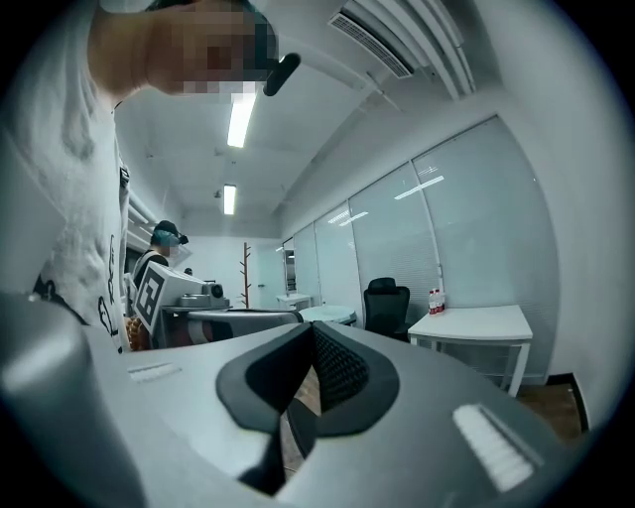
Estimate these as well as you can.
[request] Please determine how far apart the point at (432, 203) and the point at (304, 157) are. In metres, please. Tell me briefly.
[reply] roughly 2.40 m
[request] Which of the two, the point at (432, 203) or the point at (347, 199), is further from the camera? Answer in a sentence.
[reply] I think the point at (347, 199).
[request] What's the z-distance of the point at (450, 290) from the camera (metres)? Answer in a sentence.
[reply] I'd say 1.20 m.
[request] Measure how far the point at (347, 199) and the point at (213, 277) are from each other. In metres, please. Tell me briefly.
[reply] Approximately 4.17 m.
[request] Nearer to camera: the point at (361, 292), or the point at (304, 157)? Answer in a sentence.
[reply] The point at (361, 292) is closest.
